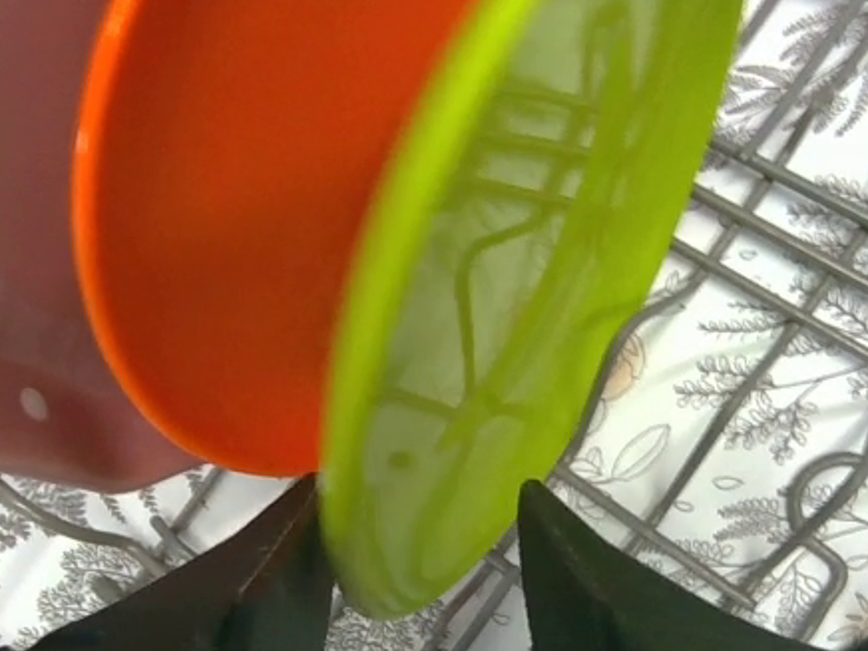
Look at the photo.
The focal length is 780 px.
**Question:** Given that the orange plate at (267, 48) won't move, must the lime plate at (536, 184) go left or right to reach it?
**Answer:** Left

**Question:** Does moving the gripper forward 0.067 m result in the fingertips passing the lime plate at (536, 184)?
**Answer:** Yes

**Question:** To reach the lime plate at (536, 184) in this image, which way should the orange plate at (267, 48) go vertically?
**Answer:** Down

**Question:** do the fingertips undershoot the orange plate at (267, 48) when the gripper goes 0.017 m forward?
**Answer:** Yes

